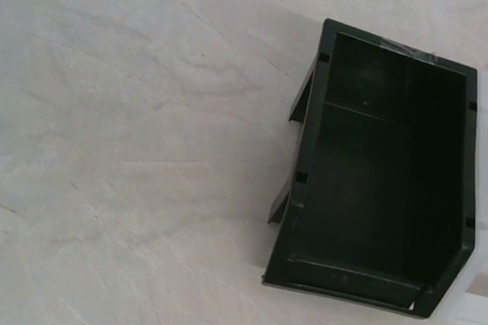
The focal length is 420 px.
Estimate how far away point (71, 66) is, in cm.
32.0
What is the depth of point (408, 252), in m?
0.329
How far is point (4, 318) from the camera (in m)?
0.260
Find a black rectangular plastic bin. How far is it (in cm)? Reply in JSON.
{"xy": [373, 207], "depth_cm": 34.0}
